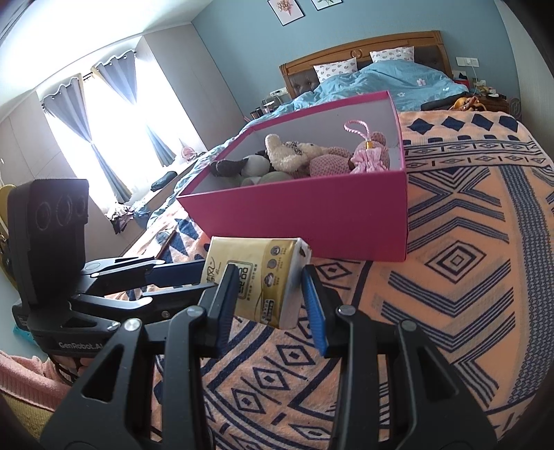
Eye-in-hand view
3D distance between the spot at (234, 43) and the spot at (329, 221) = 287 cm
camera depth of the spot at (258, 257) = 12 cm
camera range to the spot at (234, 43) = 199 cm
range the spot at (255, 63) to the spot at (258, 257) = 274 cm
